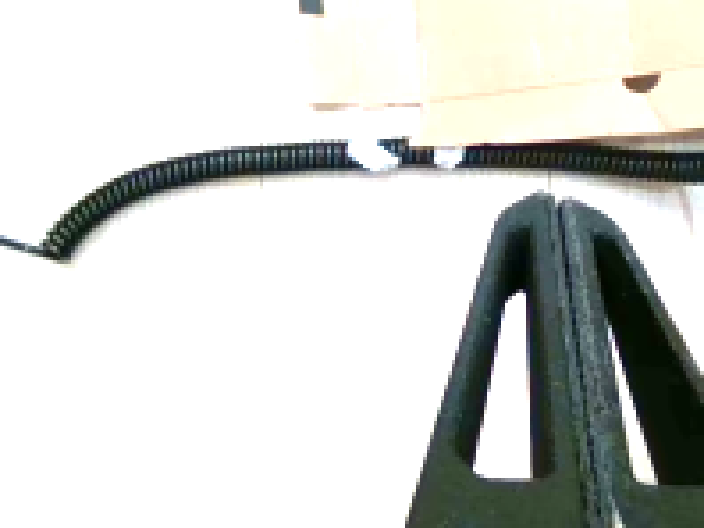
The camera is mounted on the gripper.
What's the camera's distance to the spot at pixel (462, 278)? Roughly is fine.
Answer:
603 mm.
